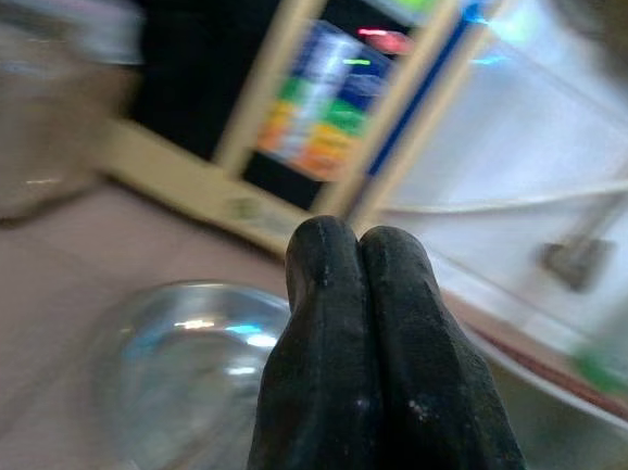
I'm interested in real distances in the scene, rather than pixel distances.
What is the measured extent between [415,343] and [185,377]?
204 millimetres

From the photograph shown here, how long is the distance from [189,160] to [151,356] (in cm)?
16.2

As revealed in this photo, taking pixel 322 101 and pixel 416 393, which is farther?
pixel 322 101

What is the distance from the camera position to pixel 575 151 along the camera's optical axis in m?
0.494

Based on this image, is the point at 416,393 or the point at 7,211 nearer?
the point at 416,393

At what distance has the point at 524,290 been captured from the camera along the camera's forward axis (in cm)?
56.3

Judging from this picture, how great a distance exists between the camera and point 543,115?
1.577 ft

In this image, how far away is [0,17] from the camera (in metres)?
0.219

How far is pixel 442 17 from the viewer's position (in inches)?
11.55

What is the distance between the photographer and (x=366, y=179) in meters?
0.343

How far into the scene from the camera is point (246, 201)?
350 millimetres

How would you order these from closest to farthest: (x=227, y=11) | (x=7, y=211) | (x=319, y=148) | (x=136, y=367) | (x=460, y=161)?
(x=136, y=367) → (x=7, y=211) → (x=227, y=11) → (x=319, y=148) → (x=460, y=161)

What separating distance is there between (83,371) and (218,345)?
7.5 cm

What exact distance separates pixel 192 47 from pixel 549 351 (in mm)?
566

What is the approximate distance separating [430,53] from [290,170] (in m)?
0.133

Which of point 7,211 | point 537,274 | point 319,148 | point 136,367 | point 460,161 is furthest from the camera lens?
point 537,274

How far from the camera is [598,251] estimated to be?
47.1 cm

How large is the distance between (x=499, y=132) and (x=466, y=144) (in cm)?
3.9

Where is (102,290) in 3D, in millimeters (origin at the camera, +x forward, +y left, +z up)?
(269, 129, -34)

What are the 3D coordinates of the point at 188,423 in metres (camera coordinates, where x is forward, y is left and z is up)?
(0.221, 0.063, -0.095)

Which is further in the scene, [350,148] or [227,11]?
[350,148]

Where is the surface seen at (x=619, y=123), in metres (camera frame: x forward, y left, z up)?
(0.480, -0.351, 0.128)

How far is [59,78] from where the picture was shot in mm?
234
